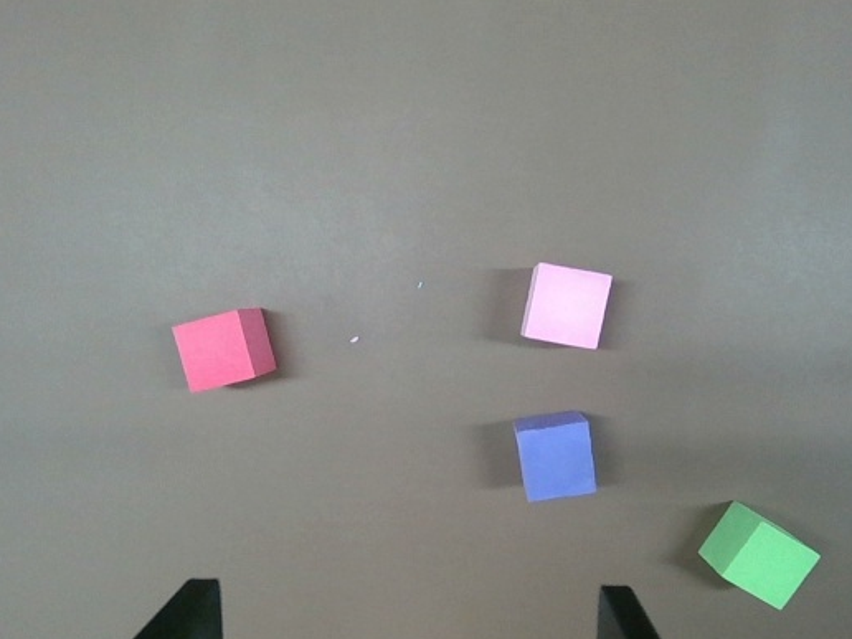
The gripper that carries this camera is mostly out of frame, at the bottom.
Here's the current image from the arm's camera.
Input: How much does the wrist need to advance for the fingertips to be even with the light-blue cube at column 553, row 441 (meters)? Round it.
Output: 0.37m.
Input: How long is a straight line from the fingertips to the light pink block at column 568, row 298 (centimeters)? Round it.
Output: 40cm.
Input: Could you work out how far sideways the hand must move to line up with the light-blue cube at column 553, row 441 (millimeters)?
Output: Right 96mm.
